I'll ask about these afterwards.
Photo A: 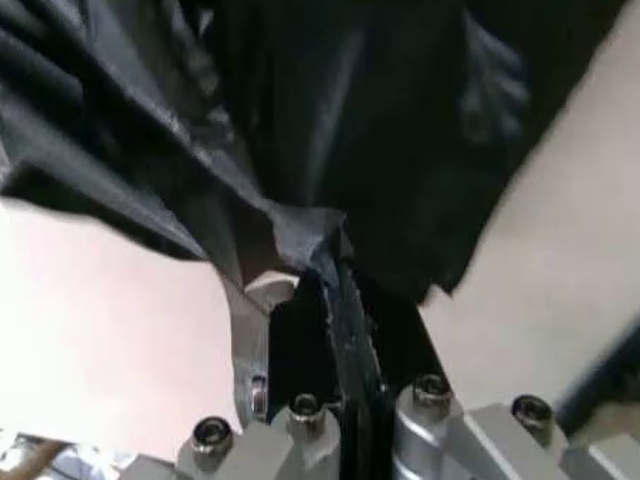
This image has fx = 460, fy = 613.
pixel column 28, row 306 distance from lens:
46.5 centimetres.
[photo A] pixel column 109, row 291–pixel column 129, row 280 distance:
2.7 centimetres.
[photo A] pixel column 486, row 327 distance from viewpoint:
51.9 centimetres.
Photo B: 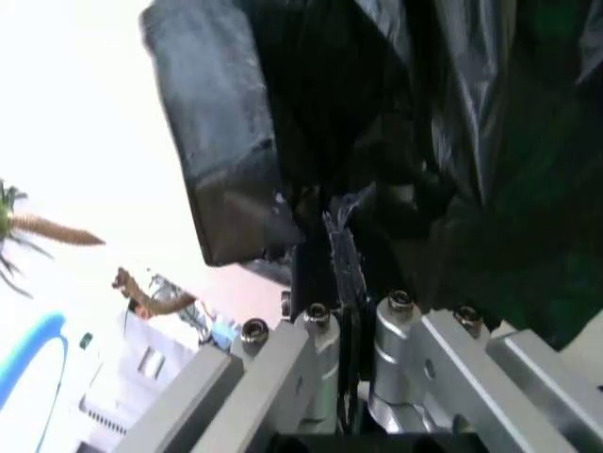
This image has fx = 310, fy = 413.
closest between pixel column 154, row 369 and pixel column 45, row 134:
Pixel column 45, row 134.
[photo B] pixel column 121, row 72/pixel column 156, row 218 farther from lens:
Pixel column 156, row 218.
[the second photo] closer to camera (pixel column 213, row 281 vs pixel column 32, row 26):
Pixel column 32, row 26.
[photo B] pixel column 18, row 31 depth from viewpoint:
41.7 centimetres.
